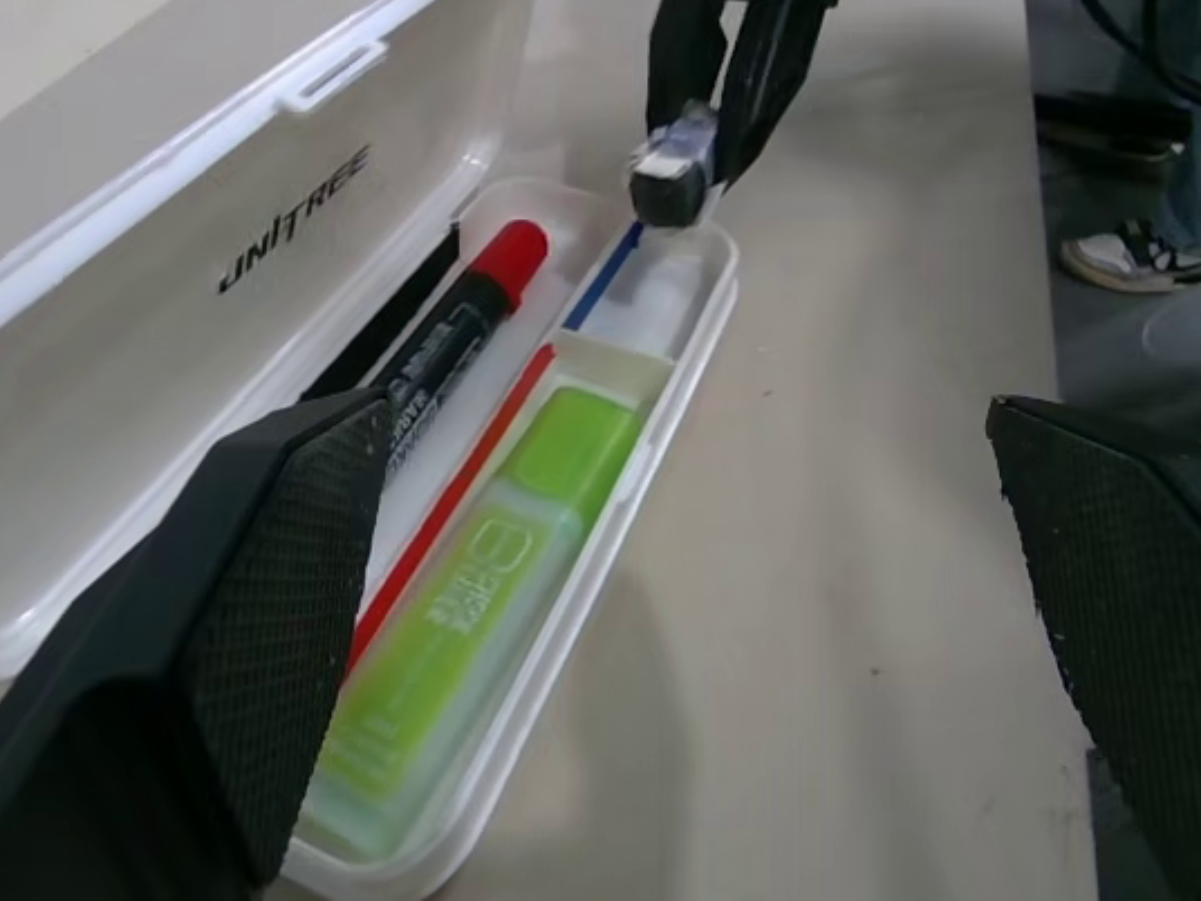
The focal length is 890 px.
- breadth of the lime-green highlighter @ (x=415, y=700): 2.6 centimetres
- length (the lime-green highlighter @ (x=415, y=700)): 11.4 centimetres
- lens-to-sneaker @ (x=1125, y=261) distance: 130.2 centimetres
- the marker @ (x=435, y=357) depth from viewpoint: 22.5 centimetres
